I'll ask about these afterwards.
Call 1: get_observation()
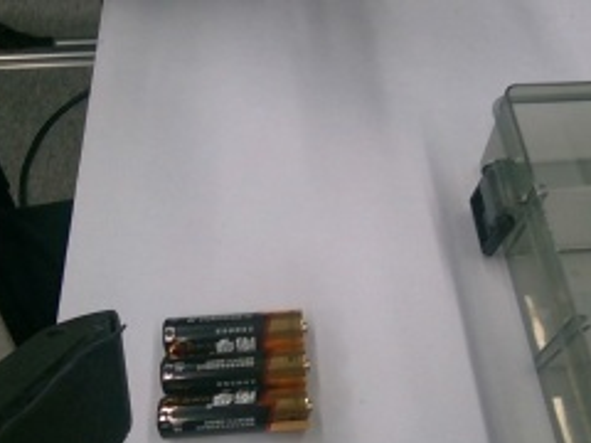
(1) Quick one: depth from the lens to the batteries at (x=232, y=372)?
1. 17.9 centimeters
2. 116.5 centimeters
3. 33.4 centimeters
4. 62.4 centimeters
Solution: 1
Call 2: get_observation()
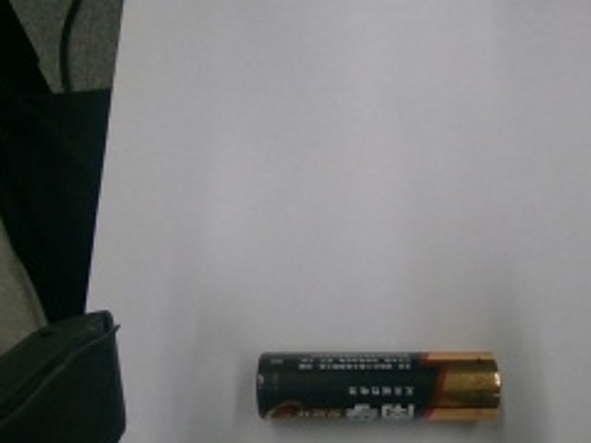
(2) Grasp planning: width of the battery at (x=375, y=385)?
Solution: 1.3 centimeters
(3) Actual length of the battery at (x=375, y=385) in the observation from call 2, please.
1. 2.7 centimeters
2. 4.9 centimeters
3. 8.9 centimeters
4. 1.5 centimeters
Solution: 2
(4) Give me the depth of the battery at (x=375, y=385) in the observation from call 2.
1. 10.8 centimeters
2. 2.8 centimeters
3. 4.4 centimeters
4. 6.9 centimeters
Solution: 1
